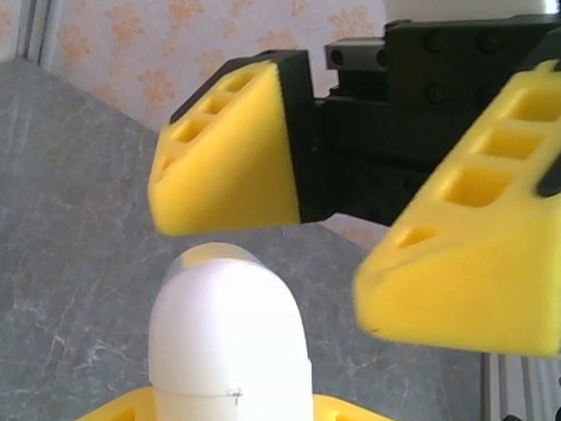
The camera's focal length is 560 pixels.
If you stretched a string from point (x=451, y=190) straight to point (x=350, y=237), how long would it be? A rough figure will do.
~667 millimetres
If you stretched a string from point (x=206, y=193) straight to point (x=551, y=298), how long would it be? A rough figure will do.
~97 millimetres
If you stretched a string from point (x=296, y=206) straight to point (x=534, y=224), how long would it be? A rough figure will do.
~109 millimetres
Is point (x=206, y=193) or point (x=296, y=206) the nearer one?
Point (x=206, y=193)
